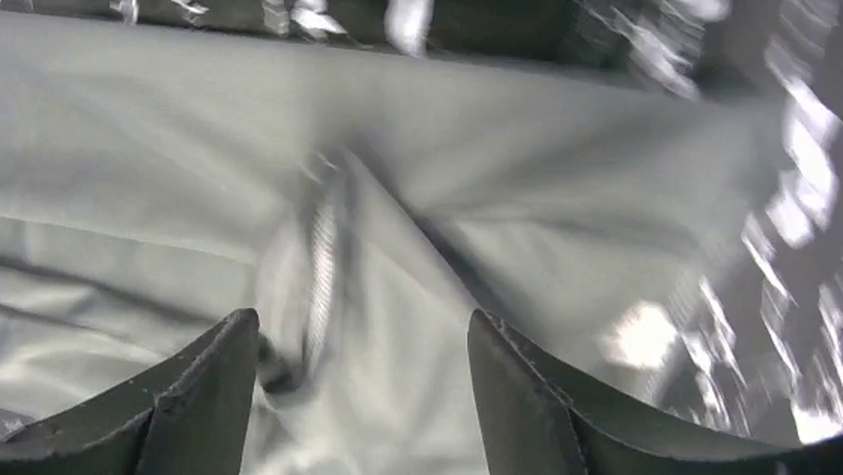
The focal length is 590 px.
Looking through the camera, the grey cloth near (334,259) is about 9.8 in away.
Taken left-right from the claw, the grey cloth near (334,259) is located 0.5 in to the left.
